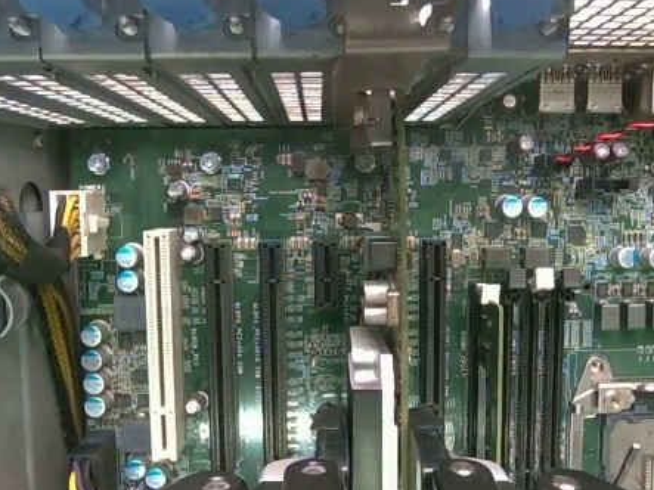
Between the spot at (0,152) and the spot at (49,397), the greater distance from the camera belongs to the spot at (49,397).
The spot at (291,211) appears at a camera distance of 22.3 centimetres.
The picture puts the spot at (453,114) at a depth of 19.6 centimetres.
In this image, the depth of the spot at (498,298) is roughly 20.7 centimetres.
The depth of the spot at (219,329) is 22.6 centimetres.
